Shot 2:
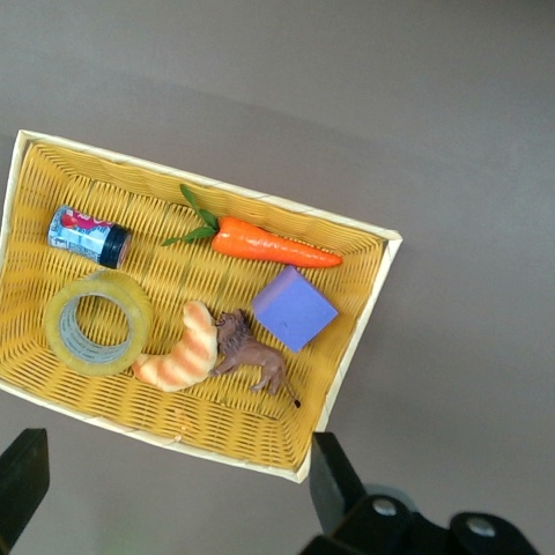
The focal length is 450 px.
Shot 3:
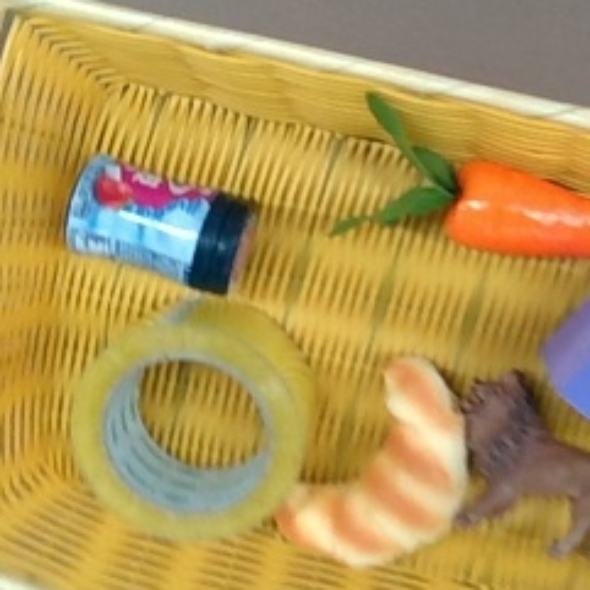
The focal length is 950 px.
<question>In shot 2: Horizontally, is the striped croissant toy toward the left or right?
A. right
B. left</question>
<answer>B</answer>
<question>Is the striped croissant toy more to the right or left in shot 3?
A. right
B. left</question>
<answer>A</answer>
